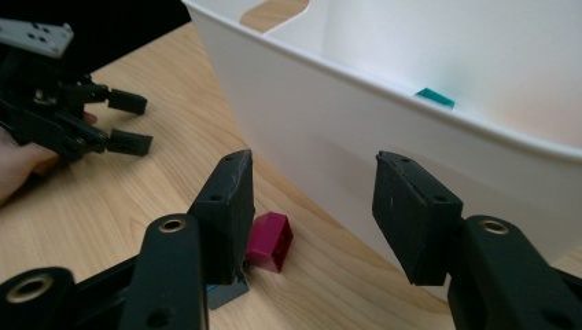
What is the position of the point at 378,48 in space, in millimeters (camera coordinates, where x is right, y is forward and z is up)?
(91, 307, 120)

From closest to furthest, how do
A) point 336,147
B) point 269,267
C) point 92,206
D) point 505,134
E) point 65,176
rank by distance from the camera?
point 505,134 → point 336,147 → point 269,267 → point 92,206 → point 65,176

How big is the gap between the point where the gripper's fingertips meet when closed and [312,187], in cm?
10.5

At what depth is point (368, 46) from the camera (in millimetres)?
312

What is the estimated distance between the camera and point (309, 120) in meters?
0.153

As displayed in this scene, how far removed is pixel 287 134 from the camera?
0.619ft

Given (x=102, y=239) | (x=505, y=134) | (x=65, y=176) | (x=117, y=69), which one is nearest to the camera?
(x=505, y=134)

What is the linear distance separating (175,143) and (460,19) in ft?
0.960

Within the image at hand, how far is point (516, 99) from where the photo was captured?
23.5cm

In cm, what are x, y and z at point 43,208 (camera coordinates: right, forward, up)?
(-24.8, 29.7, -4.4)

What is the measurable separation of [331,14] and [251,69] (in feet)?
0.587

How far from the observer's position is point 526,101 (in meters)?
0.229

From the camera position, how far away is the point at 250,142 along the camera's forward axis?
0.271 meters

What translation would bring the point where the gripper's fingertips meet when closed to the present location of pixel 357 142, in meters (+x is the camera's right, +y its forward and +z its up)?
(0.019, 0.009, 0.016)

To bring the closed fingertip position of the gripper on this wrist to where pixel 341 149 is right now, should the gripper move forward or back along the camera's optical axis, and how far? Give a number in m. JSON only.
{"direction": "forward", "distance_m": 0.029}

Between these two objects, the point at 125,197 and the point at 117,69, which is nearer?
the point at 125,197

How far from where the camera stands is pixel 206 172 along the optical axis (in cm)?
29.1

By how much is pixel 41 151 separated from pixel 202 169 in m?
0.148

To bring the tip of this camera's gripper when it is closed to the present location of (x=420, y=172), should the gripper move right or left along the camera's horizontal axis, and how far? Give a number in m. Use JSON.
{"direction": "right", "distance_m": 0.028}

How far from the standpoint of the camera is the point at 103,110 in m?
0.394

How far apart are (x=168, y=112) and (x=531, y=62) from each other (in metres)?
0.361

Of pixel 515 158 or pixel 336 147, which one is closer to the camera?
pixel 515 158

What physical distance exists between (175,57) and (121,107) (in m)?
0.144

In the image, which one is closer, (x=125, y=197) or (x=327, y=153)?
(x=327, y=153)

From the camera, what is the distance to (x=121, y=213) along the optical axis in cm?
27.5

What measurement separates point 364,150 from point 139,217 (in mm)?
230

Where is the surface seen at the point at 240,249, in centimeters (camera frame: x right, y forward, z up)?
(-1.4, 8.4, -2.4)
